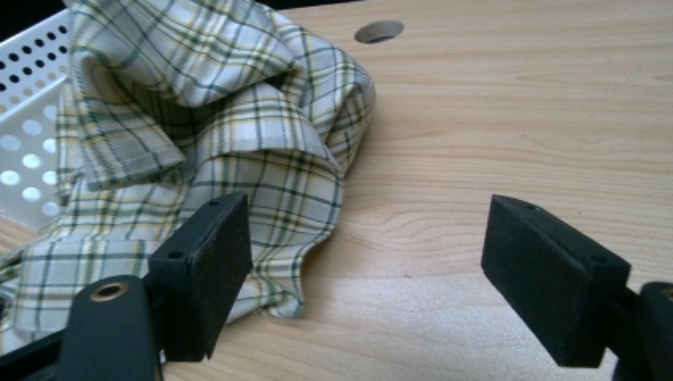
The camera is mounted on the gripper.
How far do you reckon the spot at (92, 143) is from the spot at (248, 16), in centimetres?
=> Roughly 11.0 centimetres in a straight line.
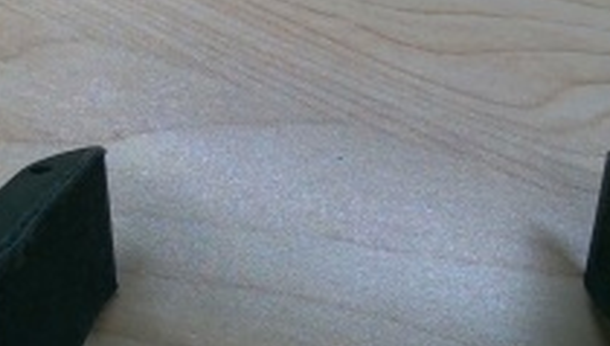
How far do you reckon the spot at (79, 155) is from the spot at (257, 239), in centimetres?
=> Roughly 3.5 centimetres in a straight line.
